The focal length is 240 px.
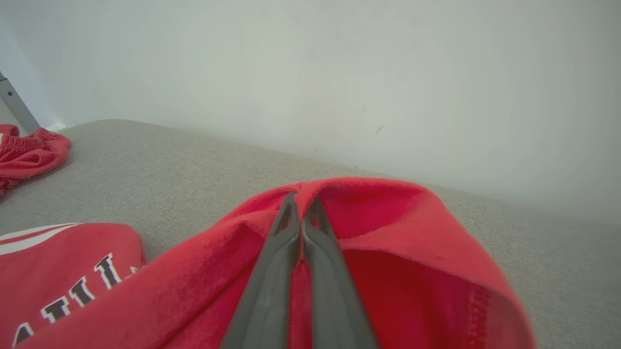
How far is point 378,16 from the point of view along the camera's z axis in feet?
1.098

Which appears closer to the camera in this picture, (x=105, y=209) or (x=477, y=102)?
(x=105, y=209)

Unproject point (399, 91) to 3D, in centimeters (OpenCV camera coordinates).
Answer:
(14.1, -16.6, 38.2)

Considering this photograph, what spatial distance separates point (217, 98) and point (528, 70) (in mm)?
549

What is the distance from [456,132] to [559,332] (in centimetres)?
31.5

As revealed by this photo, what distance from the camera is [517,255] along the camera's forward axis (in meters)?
0.193

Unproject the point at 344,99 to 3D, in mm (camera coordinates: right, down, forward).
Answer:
(57, -168, 422)

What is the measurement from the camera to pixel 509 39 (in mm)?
295

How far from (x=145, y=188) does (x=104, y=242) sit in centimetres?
10.5

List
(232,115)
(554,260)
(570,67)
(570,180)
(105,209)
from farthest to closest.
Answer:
(232,115), (570,180), (570,67), (105,209), (554,260)

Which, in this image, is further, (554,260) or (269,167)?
(269,167)

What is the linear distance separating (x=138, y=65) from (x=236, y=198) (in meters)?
0.536

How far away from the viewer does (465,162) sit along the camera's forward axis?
40.5 cm

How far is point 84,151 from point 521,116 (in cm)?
68.3

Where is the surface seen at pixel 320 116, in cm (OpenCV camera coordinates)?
(1.6, -14.8, 45.6)

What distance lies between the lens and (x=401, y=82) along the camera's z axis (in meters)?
0.374

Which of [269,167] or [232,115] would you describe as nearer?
[269,167]

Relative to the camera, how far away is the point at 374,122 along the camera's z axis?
1.398ft

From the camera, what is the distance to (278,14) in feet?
1.244

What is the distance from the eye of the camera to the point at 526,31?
0.284m

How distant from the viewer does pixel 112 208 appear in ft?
0.824

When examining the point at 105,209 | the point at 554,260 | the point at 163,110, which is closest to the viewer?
the point at 554,260

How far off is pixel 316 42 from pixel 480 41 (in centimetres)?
23.8
